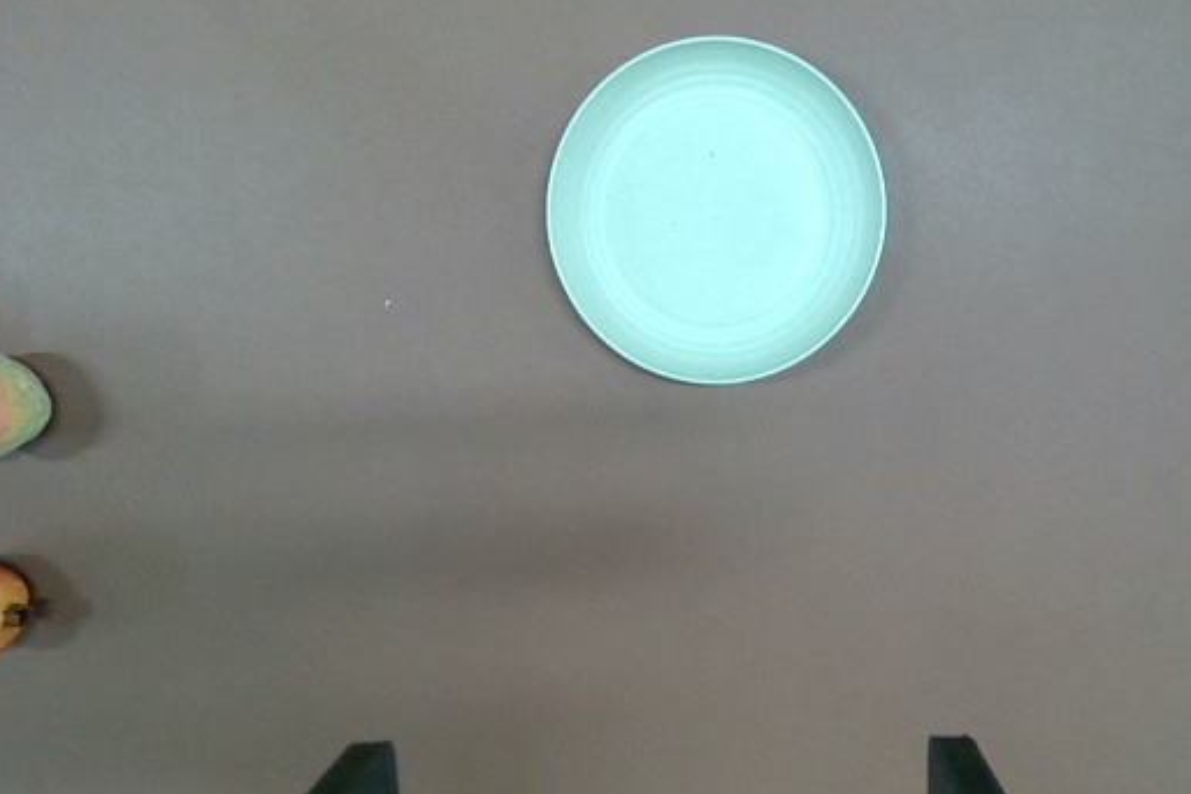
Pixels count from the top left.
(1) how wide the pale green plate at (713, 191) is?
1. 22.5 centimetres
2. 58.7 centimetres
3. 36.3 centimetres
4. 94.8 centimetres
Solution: 1
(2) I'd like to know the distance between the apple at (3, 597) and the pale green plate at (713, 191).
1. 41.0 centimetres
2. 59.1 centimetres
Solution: 2
